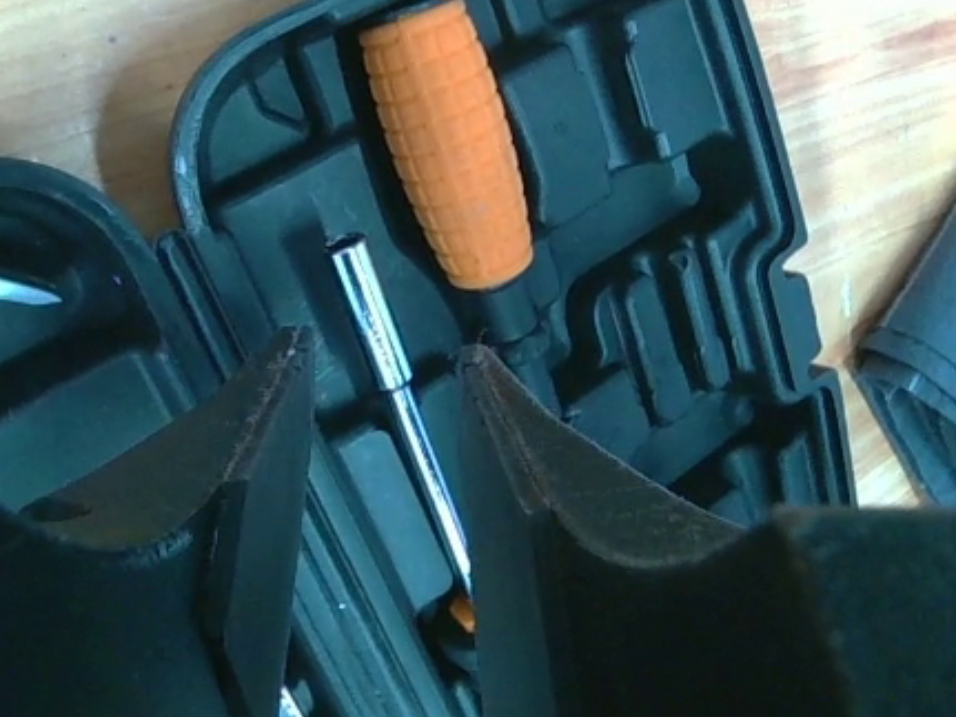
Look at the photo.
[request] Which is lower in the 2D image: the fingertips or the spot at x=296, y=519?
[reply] The spot at x=296, y=519
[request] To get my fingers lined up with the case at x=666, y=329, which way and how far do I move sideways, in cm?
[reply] Right 7 cm
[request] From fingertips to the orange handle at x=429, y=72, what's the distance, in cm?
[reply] 6 cm
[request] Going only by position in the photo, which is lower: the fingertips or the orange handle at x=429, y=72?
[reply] The fingertips
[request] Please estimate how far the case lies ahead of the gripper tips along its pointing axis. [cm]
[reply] 5 cm
